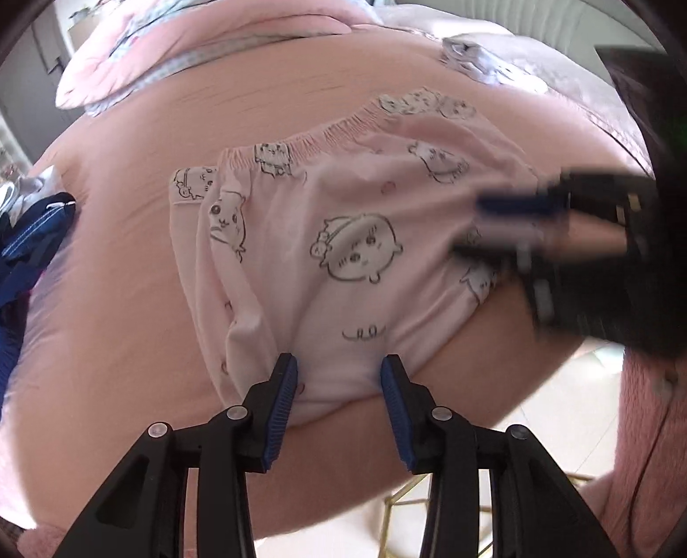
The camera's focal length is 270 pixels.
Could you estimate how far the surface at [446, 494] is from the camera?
around 4.4 centimeters

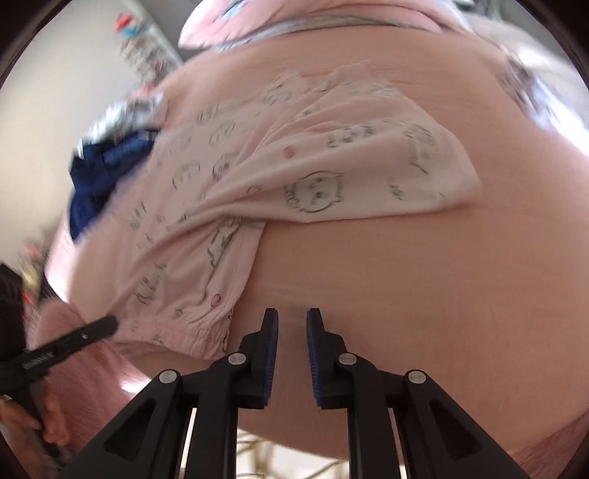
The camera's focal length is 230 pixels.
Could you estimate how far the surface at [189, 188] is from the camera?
around 21.1 centimeters

